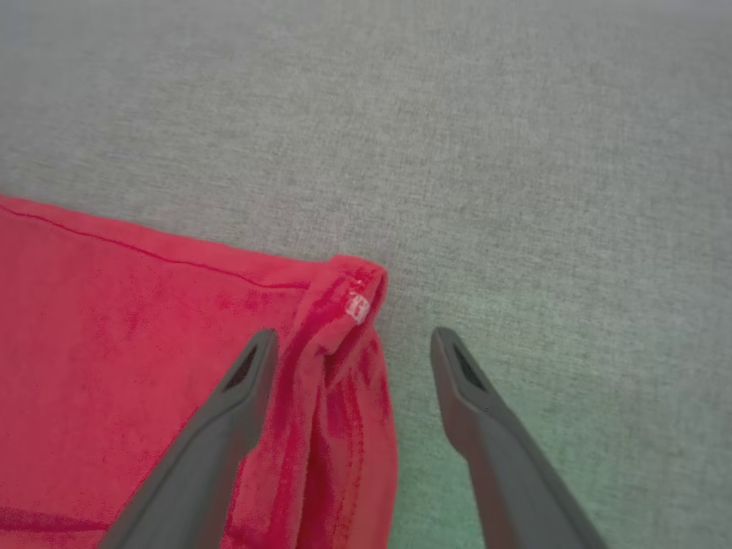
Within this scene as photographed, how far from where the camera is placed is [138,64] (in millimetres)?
184

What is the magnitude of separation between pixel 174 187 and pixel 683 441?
20.3cm

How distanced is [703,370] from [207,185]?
0.191m

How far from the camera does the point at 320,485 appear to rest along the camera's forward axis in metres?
0.108

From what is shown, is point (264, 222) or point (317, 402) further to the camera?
point (264, 222)

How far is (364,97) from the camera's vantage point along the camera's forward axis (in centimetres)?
16.8

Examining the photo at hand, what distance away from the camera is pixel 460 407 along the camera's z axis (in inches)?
3.29

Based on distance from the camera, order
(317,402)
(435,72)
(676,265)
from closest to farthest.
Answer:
1. (317,402)
2. (676,265)
3. (435,72)

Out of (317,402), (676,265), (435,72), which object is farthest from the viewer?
(435,72)

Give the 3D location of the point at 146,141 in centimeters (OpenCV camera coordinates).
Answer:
(-9.9, -6.0, 16.4)

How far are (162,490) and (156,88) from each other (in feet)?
0.607

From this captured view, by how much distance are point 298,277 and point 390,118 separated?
3.27 inches

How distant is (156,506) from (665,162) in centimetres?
19.7

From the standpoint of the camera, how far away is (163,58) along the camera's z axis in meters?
0.184

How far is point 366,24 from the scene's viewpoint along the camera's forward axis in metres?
0.187

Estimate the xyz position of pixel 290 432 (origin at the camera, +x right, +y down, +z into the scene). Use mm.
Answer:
(-22, 47, 110)

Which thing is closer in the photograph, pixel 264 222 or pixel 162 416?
pixel 162 416

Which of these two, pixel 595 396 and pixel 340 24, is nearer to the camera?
pixel 595 396

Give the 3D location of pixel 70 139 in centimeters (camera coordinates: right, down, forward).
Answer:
(-13.9, -6.4, 16.7)

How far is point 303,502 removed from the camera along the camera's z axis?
0.350 ft

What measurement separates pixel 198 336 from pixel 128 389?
0.093 feet

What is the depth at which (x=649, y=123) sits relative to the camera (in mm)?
161

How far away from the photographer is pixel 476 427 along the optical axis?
0.077 metres
